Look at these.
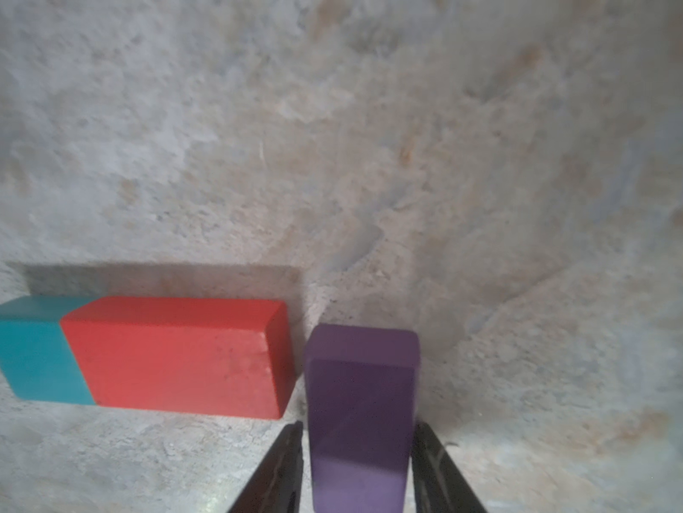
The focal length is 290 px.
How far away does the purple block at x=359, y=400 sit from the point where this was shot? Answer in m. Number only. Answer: 0.073
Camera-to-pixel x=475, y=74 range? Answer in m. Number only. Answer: 0.062
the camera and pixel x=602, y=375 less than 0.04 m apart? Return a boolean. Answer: False
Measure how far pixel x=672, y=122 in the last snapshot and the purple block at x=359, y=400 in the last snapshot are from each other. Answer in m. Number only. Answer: 0.091
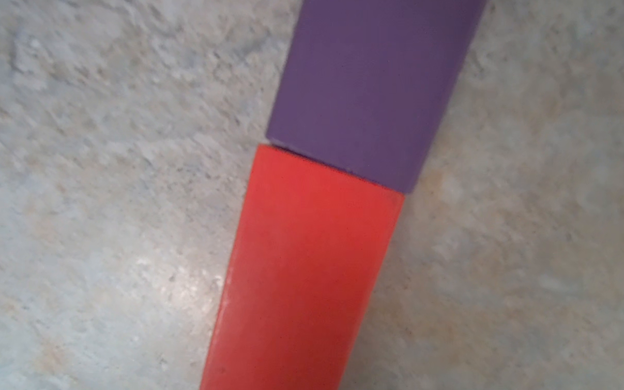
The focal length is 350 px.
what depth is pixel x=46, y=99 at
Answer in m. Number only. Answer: 0.083
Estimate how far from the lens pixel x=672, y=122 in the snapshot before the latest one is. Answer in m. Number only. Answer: 0.058
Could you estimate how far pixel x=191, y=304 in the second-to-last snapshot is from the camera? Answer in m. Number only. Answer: 0.088
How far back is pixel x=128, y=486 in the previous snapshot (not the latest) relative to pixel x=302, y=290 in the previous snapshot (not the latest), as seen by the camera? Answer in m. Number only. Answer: 0.049
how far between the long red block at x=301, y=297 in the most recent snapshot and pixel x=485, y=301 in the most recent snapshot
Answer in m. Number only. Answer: 0.050
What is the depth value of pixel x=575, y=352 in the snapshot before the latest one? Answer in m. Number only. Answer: 0.077
